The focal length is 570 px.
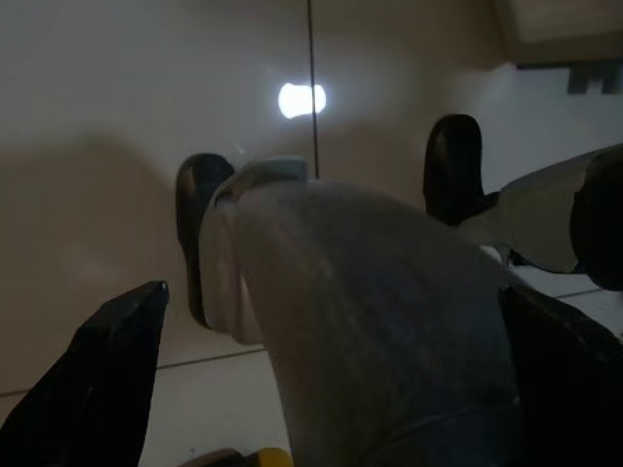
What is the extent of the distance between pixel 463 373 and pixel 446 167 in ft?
1.812

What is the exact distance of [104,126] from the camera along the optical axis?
0.559 m

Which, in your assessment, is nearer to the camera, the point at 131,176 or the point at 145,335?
the point at 145,335

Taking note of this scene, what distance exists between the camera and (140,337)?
0.315ft

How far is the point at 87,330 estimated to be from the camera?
87 millimetres

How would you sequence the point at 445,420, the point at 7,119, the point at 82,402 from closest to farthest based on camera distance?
the point at 82,402, the point at 445,420, the point at 7,119

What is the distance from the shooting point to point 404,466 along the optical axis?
0.100 meters

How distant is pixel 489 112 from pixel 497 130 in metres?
0.023

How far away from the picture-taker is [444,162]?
64.1 centimetres

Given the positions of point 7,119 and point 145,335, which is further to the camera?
point 7,119

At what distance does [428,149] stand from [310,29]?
0.613ft

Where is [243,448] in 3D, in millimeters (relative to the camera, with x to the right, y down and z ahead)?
(-85, 268, 693)

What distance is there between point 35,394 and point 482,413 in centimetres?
7.6

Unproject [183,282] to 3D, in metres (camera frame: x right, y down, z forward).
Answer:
(-0.141, 0.053, 0.610)

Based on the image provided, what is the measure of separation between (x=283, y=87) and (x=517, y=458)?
0.534 meters

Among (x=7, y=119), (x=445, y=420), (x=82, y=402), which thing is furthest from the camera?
(x=7, y=119)

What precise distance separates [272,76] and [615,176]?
1.147 feet

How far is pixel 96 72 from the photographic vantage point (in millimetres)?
543

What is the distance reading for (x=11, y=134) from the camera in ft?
1.758

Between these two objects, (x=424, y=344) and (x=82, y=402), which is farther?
(x=424, y=344)

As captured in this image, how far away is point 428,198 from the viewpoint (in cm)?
65.8

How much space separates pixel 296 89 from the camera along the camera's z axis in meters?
0.594

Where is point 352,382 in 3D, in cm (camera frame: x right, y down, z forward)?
(0.9, 3.2, 12.2)
